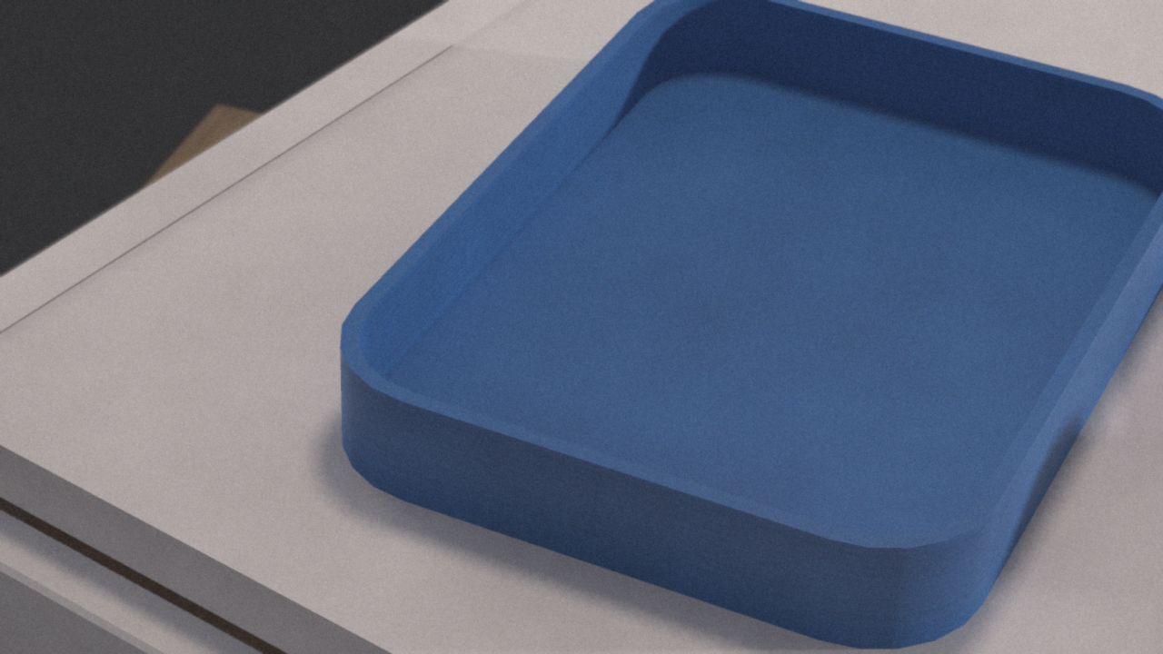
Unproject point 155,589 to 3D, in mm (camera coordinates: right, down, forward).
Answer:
(-85, 52, 581)

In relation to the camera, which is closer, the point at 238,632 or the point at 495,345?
the point at 495,345

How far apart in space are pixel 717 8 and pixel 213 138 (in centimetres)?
169.9

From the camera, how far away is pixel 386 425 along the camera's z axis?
495mm

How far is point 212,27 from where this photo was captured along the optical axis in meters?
2.96

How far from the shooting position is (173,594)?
0.59 metres

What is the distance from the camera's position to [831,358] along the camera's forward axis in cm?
53.4

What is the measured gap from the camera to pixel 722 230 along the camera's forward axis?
56.7 centimetres

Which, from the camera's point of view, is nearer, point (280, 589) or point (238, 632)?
point (280, 589)

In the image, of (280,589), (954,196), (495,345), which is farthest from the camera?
(954,196)

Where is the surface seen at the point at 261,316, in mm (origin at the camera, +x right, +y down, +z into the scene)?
(-60, -2, 545)

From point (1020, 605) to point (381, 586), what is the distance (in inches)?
4.18

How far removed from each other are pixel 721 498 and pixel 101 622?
0.11m

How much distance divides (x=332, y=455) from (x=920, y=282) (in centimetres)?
12.1

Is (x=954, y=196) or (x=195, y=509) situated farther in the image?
(x=954, y=196)

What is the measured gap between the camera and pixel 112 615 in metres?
0.50

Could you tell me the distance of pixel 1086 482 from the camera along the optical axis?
1.678 feet

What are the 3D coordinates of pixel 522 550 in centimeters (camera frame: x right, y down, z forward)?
(-1.0, 3.8, 49.2)

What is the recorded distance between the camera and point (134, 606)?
499mm

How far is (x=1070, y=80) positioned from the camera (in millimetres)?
583

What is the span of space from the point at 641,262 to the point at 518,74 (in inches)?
3.07

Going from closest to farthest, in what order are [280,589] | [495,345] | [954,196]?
[280,589], [495,345], [954,196]

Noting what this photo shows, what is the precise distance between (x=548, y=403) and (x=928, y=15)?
0.17 m
